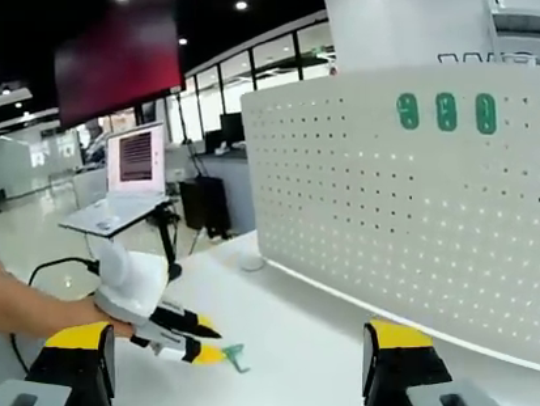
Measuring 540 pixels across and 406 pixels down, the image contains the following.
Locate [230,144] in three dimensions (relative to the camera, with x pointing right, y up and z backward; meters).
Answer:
(-0.433, 0.653, -3.031)

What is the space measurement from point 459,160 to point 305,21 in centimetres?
402.9

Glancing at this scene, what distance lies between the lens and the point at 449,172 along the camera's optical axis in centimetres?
28.2

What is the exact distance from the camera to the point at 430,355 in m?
0.080

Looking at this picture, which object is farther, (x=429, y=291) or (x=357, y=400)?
(x=429, y=291)

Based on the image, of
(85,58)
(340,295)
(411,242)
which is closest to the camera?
(411,242)

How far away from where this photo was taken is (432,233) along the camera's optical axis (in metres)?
0.320

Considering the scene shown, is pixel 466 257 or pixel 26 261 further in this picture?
pixel 26 261

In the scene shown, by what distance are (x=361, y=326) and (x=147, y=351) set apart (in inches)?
13.49

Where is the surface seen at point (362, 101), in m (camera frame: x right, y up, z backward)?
(0.129, 0.136, -0.345)

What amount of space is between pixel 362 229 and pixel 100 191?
12.818 ft

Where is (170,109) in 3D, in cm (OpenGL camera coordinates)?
(-225.2, 216.6, -581.8)

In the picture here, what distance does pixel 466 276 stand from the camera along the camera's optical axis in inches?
11.37

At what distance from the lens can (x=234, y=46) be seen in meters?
4.468

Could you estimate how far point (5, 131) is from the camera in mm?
3697

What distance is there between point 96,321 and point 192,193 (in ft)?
8.343

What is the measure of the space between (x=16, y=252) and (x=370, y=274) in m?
4.353

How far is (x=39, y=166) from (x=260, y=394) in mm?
6251

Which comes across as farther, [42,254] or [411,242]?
[42,254]

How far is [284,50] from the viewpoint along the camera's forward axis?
152.91 inches

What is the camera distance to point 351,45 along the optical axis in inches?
94.11

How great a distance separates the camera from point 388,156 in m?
0.342

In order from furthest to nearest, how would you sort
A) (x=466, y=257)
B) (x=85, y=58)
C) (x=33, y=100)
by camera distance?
(x=33, y=100) > (x=85, y=58) > (x=466, y=257)
